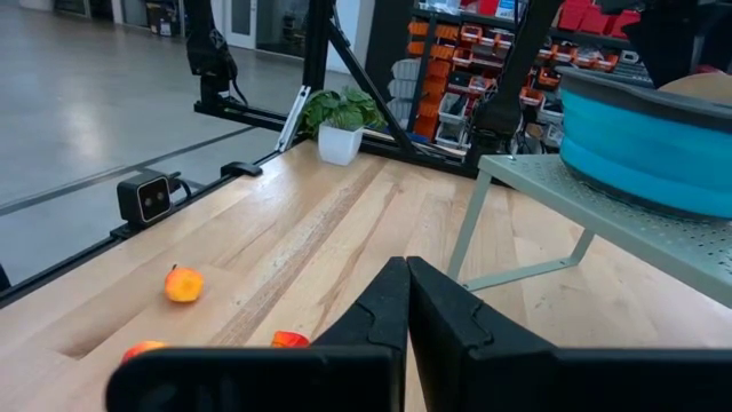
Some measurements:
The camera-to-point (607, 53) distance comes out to 6.5 ft.
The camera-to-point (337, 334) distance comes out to 0.2 ft.
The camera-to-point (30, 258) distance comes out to 4.7 ft.
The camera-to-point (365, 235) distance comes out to 1.5 ft.
